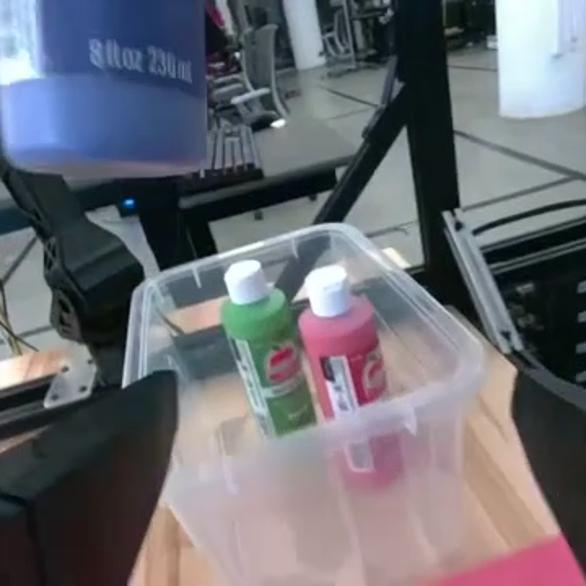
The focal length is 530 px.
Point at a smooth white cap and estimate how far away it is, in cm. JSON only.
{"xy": [248, 285], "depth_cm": 36.7}
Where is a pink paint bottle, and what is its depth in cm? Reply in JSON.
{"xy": [337, 319], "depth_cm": 32.7}
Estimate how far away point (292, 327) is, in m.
0.377
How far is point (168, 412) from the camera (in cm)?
10.1
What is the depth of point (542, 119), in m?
4.162
